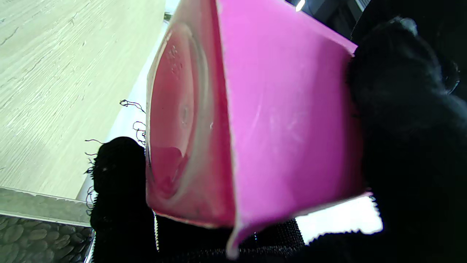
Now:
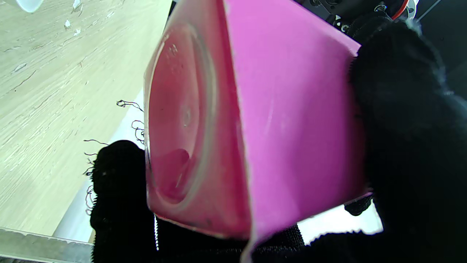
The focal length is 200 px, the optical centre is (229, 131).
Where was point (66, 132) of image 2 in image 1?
[71, 97]
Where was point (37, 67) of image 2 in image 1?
[18, 23]
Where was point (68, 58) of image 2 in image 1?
[56, 14]
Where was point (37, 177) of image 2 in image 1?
[48, 142]
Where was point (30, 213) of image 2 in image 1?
[49, 175]
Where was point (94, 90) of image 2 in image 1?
[95, 52]
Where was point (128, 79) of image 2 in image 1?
[133, 40]
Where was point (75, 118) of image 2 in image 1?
[78, 83]
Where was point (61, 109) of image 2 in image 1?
[59, 73]
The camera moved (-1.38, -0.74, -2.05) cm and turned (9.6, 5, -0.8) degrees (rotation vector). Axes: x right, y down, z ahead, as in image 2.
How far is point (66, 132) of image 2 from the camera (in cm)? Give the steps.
Same point in image 1: (71, 97)
Lens distortion: small
Without the rotation = (71, 97) rotated by (-9.6, -5, 0.8) degrees = (44, 127)
Shift in x = 44 - 66 = -22 px
Pixels from centre = 44 - 229 = -185 px
Depth = (focal length · move right - pixels from centre · move ahead) / shift = (200 · (-1.38) - (-185) · (-2.05)) / (-22) = (-276 - 379.25) / (-22) = -655.25 / (-22) = 29.8 cm
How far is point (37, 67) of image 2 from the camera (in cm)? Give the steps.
Same point in image 1: (18, 23)
Lens distortion: too large to triangulate
Depth ≈ 18.6 cm
